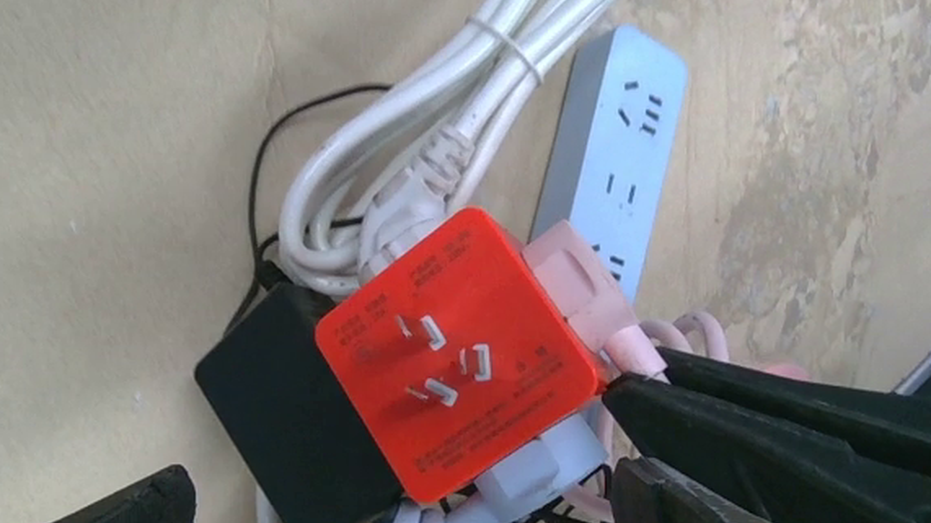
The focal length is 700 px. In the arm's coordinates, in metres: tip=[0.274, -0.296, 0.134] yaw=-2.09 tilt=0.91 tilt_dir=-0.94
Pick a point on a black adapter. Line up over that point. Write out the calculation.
Black adapter: at (317, 463)
Spot straight below the gripper: (328, 433)
Gap right in the picture ~ -0.002 m
Gap up in the picture ~ -0.009 m
Picture right, in the arm's axes = (cos(yaw), sin(yaw)) = (cos(-2.09), sin(-2.09)) = (-0.496, -0.868)
Picture up, in the arm's axes = (-sin(yaw), cos(yaw)) = (0.868, -0.496)
Move = gap right * picture right + gap up * picture up = -0.002 * (-0.496, -0.868) + (-0.009) * (0.868, -0.496) = (-0.007, 0.006) m
Goal = tip + move = (0.274, -0.296) + (-0.007, 0.006) = (0.267, -0.290) m
Length of the move = sqrt((-0.007)**2 + 0.006**2) = 0.009 m
Lined up already (within 0.02 m)? 0.009 < 0.02, so yes
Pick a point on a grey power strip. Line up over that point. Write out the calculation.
Grey power strip: at (630, 79)
Spot straight below the gripper: (328, 433)
Gap right in the picture ~ 0.140 m
Gap up in the picture ~ 0.133 m
Picture right, in the arm's axes = (cos(yaw), sin(yaw)) = (cos(-2.09), sin(-2.09)) = (-0.496, -0.868)
Picture up, in the arm's axes = (-sin(yaw), cos(yaw)) = (0.868, -0.496)
Move = gap right * picture right + gap up * picture up = 0.140 * (-0.496, -0.868) + 0.133 * (0.868, -0.496) = (0.046, -0.187) m
Goal = tip + move = (0.274, -0.296) + (0.046, -0.187) = (0.320, -0.483) m
Length of the move = sqrt(0.046**2 + (-0.187)**2) = 0.193 m
Lined up already (within 0.02 m)? 0.193 >= 0.02, so no
